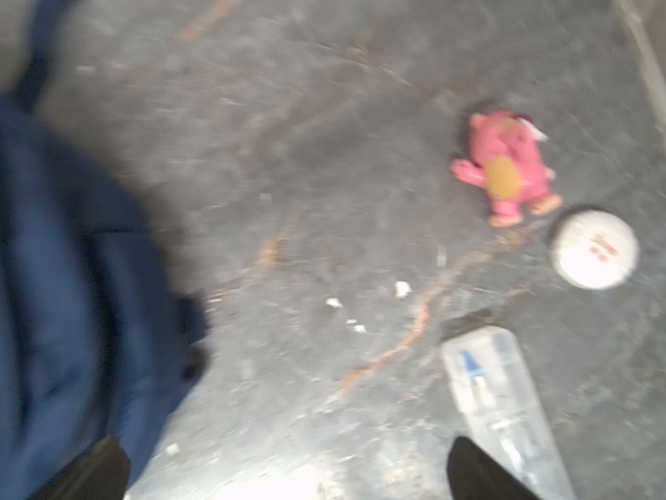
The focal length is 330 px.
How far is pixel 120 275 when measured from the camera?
168 millimetres

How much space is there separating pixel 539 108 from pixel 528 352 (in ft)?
0.497

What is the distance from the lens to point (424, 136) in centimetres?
24.2

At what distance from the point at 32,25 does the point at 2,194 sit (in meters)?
0.199

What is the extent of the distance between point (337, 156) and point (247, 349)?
5.65 inches

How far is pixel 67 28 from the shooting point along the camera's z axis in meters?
0.240

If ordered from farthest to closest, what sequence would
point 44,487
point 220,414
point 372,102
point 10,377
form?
point 372,102
point 220,414
point 10,377
point 44,487

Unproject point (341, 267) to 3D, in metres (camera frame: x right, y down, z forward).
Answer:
(0.004, 0.012, 0.232)

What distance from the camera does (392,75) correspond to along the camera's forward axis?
244mm

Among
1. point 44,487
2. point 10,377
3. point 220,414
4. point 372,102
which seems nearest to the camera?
point 44,487

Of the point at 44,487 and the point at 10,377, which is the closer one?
the point at 44,487

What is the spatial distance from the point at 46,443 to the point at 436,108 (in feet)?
0.939

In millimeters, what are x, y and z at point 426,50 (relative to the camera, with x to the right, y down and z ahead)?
(63, -130, 247)

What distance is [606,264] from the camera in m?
0.227

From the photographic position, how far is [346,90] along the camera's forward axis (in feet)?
0.796

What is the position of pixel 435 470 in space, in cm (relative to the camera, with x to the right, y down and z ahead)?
(6.6, 13.7, 22.4)

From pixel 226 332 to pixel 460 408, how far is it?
16.5 centimetres

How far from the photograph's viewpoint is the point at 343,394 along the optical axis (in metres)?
0.226

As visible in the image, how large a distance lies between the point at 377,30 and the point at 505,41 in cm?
8.6

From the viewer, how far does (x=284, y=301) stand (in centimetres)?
22.9

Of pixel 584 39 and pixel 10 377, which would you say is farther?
pixel 584 39

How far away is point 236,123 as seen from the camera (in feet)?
0.782
